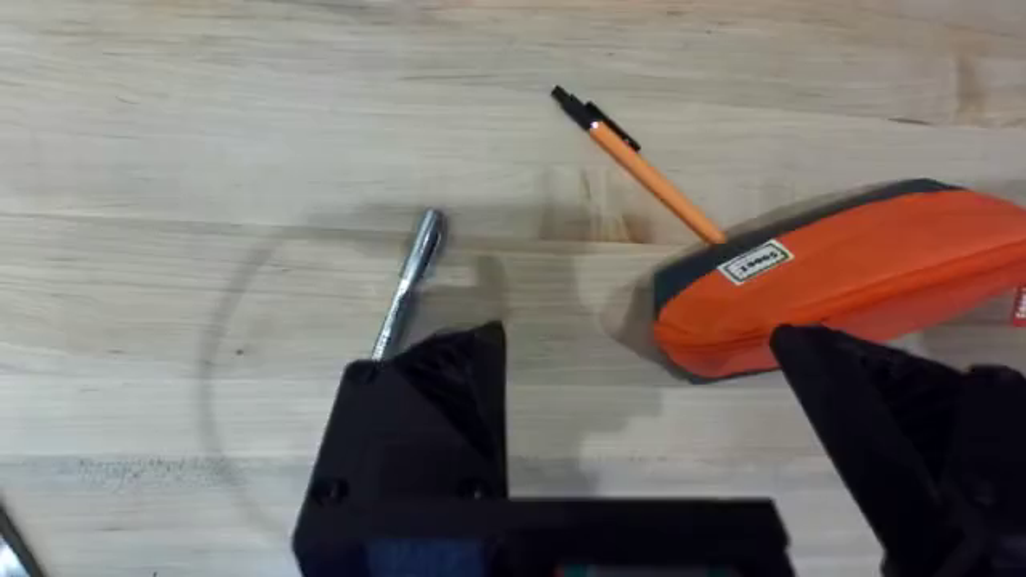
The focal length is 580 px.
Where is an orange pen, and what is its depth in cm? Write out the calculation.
Position in the image: (589, 117)
Edges: (557, 87), (722, 241)
Size in pixels = √((722 - 557)² + (241 - 87)²) = 226 px
True size ≈ 14.2 cm
Depth = focal length · true size / size in pixels = 580 · 14.2 / 226 = 36.4 cm
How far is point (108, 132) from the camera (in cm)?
33.1
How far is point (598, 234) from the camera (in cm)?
36.7
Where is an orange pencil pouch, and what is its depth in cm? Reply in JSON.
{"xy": [888, 262], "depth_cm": 29.9}
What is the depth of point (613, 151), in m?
0.361
